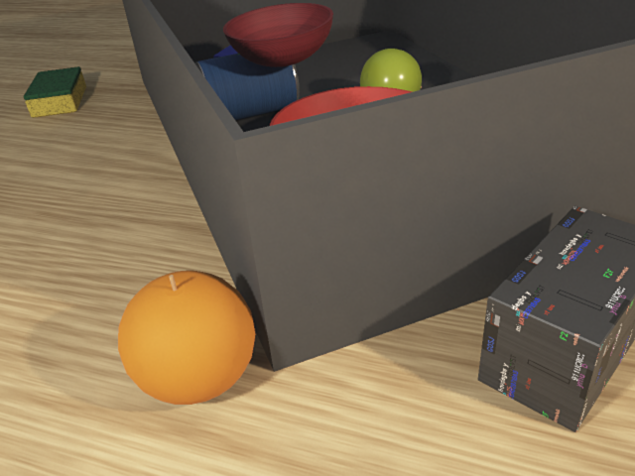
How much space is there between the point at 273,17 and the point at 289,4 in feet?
0.076

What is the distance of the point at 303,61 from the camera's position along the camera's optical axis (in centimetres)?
86.5

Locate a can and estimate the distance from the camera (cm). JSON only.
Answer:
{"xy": [250, 85], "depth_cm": 67.4}

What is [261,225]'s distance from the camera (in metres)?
0.331

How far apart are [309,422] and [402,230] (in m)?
0.131

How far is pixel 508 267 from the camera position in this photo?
431 mm

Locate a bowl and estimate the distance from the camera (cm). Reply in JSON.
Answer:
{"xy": [279, 27], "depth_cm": 69.7}

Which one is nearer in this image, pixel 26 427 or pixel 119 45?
pixel 26 427

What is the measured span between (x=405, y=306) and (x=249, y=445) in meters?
0.139

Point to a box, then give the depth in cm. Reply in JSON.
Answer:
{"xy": [571, 313], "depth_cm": 32.2}

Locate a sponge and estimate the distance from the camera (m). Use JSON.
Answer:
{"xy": [55, 92], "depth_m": 0.765}

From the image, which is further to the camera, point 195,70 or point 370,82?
point 370,82

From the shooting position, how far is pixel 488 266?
0.422 metres

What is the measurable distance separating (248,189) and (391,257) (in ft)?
0.370

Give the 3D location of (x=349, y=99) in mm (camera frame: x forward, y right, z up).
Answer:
(656, 35, 152)

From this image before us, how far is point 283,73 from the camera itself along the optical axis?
683 millimetres

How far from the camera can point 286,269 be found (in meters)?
0.354

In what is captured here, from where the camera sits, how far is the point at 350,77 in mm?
802

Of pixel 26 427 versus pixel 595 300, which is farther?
pixel 26 427

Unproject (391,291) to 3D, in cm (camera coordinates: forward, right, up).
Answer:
(39.8, 4.9, -3.5)

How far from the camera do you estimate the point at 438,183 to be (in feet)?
1.193
